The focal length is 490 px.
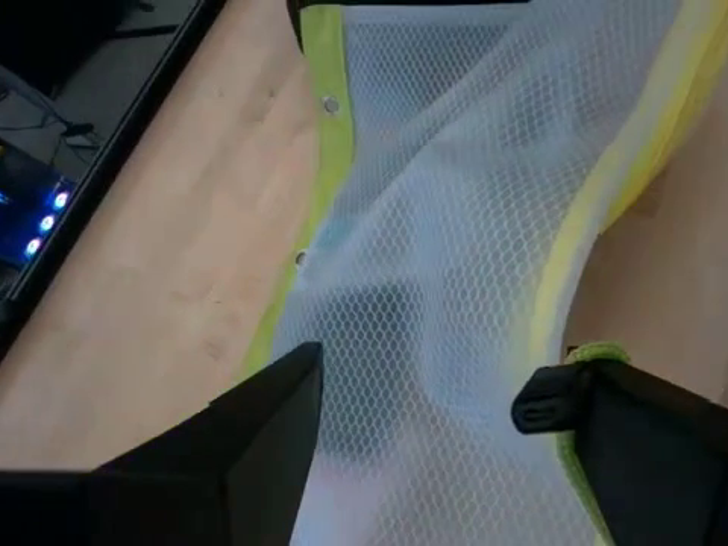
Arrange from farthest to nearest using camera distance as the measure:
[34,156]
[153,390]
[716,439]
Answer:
[34,156], [153,390], [716,439]

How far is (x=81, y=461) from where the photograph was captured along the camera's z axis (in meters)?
0.34

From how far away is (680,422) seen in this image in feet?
0.21

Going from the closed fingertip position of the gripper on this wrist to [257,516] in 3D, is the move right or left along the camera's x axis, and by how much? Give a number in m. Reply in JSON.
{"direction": "left", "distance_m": 0.029}

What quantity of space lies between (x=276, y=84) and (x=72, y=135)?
2630 mm

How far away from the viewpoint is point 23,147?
7.592 ft

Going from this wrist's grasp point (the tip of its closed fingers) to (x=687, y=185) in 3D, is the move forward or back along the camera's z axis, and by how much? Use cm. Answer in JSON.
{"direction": "forward", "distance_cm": 11.1}

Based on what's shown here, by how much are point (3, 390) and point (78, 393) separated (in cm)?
10.8

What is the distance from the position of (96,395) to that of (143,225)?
0.487 feet

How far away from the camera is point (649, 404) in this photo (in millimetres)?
70

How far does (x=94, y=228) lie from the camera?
0.48m

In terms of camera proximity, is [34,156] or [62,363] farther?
[34,156]

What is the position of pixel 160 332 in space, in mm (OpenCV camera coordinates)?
(-148, 44, 362)

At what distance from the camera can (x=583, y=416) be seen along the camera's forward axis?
0.09 metres

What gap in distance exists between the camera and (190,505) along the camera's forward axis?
0.05m

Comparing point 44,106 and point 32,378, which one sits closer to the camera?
point 32,378

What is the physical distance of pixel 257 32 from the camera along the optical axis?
483 mm

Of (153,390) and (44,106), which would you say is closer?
(153,390)

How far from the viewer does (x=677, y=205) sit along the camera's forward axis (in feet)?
0.72

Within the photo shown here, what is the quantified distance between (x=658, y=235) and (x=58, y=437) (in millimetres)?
415

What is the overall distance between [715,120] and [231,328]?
0.973ft

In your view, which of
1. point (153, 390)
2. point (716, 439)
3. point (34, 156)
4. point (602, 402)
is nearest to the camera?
point (716, 439)

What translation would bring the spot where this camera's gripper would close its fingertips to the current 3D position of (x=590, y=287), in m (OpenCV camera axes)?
(0.091, -0.013, 0.114)

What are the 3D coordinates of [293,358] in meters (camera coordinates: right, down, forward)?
(-0.014, 0.017, 0.096)

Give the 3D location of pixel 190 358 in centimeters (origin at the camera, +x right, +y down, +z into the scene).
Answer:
(-11.7, 5.8, 33.5)

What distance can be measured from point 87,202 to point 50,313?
0.11 meters

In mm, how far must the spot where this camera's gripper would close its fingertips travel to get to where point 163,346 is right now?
293
